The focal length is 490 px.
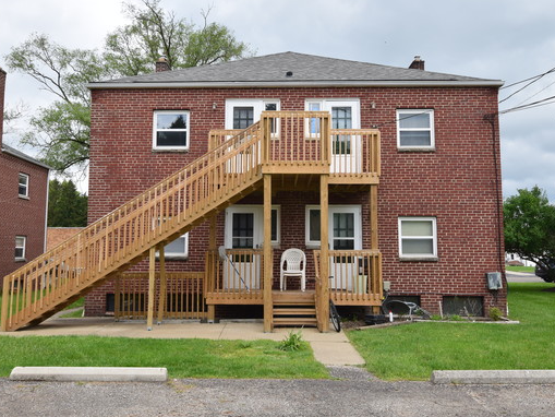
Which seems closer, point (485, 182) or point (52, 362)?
point (52, 362)

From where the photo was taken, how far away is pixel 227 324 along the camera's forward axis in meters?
11.2

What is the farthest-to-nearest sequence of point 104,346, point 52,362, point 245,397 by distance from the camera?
point 104,346
point 52,362
point 245,397

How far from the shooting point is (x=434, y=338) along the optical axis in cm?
911

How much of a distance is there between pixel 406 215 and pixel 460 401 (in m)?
8.08

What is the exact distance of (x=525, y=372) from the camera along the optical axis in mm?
6270

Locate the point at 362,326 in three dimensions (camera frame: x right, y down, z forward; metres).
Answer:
(1.91, 2.66, 11.01)

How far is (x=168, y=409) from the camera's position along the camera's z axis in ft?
16.6

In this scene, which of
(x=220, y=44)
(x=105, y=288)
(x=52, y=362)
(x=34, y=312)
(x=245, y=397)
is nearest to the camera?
(x=245, y=397)

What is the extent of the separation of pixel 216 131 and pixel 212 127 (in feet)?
5.64

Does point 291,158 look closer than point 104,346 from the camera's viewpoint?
No

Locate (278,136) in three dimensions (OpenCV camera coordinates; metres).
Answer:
(0.02, -1.72, 11.65)

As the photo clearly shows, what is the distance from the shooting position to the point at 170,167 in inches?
525

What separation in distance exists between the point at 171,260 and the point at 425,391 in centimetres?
860

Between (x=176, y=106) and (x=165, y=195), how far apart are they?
4.06 metres

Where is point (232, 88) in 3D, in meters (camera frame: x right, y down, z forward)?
(-1.26, -3.36, 13.58)

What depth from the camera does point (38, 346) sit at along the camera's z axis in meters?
8.05

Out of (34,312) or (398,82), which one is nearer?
(34,312)

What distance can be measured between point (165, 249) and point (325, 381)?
794cm

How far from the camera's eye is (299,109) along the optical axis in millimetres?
13461

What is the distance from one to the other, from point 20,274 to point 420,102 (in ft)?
35.6

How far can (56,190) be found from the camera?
45.7 metres

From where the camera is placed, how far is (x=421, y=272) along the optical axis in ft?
43.0
